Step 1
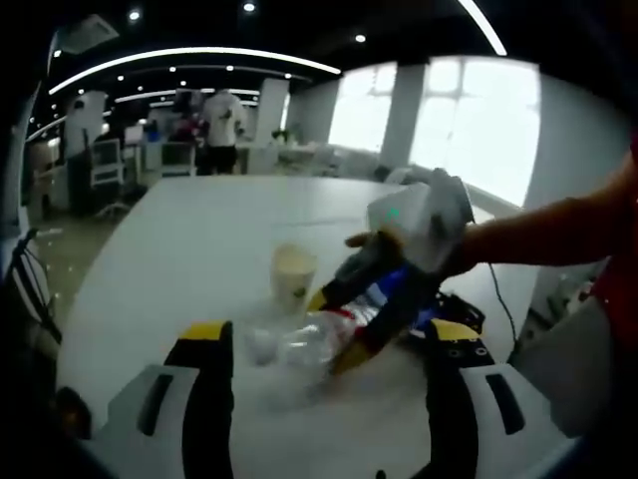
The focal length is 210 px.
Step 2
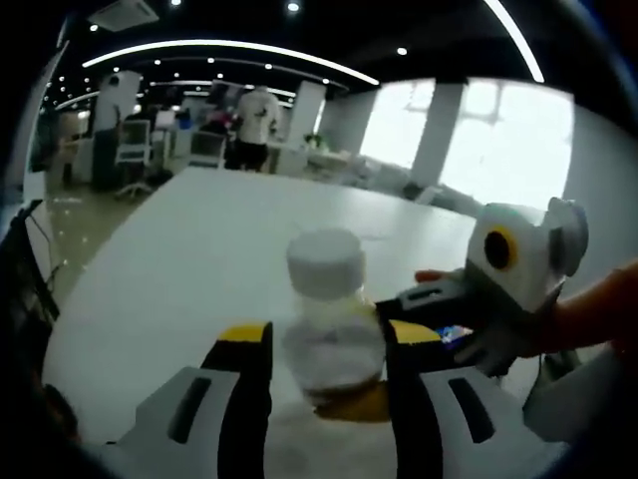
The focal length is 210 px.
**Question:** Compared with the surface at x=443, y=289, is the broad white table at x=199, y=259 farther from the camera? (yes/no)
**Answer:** yes

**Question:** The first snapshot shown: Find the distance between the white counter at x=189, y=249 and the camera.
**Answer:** 14.5 in

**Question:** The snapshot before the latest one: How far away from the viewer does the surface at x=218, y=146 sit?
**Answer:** 85.6 in

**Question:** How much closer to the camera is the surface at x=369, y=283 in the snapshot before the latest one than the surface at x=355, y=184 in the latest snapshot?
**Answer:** 104.6 in

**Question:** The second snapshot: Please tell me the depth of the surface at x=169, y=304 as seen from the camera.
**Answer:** 8.3 in

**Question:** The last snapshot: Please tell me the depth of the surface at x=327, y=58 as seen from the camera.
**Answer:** 135.4 in

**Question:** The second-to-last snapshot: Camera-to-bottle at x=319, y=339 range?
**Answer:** 6.5 in

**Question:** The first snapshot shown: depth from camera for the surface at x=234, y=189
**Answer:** 30.9 in

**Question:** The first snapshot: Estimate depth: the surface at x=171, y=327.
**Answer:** 8.0 in

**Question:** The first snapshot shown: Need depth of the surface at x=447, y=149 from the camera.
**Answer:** 89.6 in

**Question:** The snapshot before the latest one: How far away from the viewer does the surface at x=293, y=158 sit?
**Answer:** 136.7 in

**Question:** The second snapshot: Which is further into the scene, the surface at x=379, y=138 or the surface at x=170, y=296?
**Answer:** the surface at x=379, y=138

